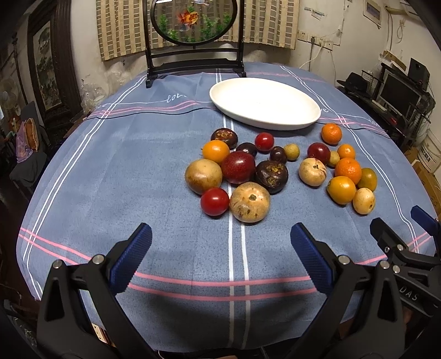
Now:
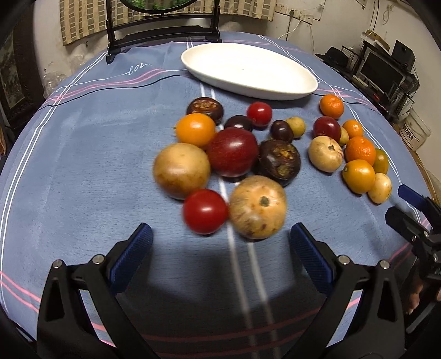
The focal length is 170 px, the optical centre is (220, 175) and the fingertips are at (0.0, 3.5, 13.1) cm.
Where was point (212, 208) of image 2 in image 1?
[219, 198]
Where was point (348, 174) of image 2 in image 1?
[330, 188]
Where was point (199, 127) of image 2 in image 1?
[217, 150]
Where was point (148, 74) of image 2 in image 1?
[183, 104]
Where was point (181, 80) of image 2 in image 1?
[209, 112]
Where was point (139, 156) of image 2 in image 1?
[175, 165]
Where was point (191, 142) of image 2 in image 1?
[211, 159]
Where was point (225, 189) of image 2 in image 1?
[231, 191]
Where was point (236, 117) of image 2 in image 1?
[245, 143]
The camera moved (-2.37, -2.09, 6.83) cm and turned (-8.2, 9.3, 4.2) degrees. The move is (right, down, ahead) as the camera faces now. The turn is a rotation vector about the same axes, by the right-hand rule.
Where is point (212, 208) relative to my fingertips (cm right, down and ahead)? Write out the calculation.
Same point in image 1: (219, 198)
Lens distortion: small
With the camera's turn undone = (219, 198) rotated by (8.2, -9.3, -4.2) degrees = (192, 175)
Shift in y = 175 - 208 = -33 px
Pixels from centre = 175 - 175 = 0 px
Depth = (focal length * move down - pixels from centre * move ahead) / shift = (170 * (-2.09) - 0 * 6.83) / (-33) = (-355.3 - 0) / (-33) = -355.3 / (-33) = 10.8 cm
Right of the camera = (x - centre x) * depth / focal length = (212 - 220) * 10.8 / 170 = -0.5 cm
Down from the camera = (y - centre y) * depth / focal length = (208 - 175) * 10.8 / 170 = 2.1 cm
Offset = (right, down, depth) - fingertips = (-0.5, 2.1, 10.8) - (0.0, 3.5, 13.1) = (-0.5, -1.4, -2.3) cm
Between the fingers? no
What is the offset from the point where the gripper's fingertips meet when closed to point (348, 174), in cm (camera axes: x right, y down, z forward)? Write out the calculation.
Same point in image 1: (330, 188)
Lens distortion: too large to triangulate
Depth by eye ~ 14.3 cm
Right of the camera ~ 13.6 cm
Down from the camera ~ 0.0 cm
Offset = (right, down, depth) - fingertips = (13.6, 0.0, 14.3) - (0.0, 3.5, 13.1) = (13.6, -3.5, 1.2) cm
Between the fingers? no
